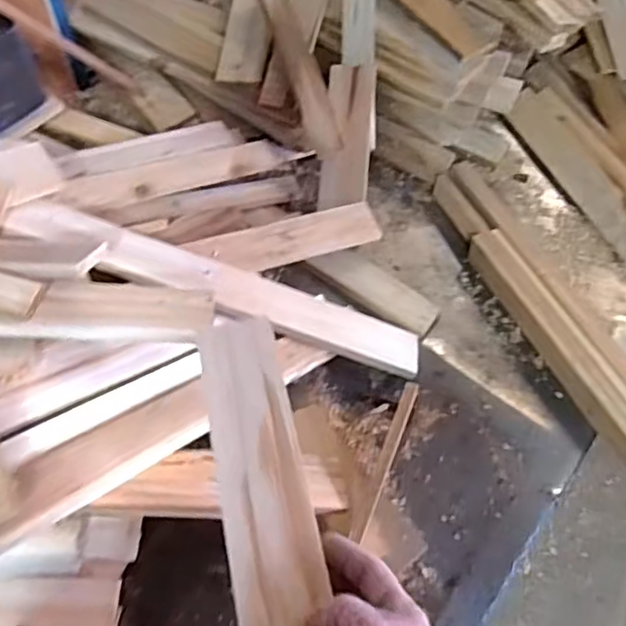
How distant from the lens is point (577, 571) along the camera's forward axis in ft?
4.318

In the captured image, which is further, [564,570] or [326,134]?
[564,570]

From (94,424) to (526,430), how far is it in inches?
20.04

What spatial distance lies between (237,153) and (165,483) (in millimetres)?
510

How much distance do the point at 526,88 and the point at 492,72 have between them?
12.0 centimetres

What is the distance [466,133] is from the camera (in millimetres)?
1028

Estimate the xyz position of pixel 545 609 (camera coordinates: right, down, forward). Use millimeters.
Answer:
(471, 600, 1279)

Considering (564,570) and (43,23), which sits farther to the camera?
(564,570)

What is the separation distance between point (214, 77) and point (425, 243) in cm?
43.7

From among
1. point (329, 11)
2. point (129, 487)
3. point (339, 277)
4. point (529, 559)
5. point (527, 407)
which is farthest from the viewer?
point (529, 559)

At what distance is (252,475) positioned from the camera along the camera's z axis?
0.501m

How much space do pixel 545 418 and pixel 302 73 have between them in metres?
0.606

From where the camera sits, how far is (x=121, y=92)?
105.2cm

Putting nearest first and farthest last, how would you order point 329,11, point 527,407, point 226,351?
point 226,351 < point 527,407 < point 329,11

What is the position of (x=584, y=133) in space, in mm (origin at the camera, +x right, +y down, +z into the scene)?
(448, -296, 1008)

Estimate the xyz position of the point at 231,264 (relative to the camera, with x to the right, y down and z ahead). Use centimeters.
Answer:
(-10.9, -6.5, 82.2)

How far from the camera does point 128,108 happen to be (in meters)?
1.040

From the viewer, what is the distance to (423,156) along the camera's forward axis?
1.011m

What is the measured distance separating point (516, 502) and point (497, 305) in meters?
0.275

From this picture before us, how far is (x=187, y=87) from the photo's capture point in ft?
3.360

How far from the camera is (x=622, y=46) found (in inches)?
39.44

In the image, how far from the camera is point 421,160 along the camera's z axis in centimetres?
100.9

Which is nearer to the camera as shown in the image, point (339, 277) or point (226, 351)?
point (226, 351)
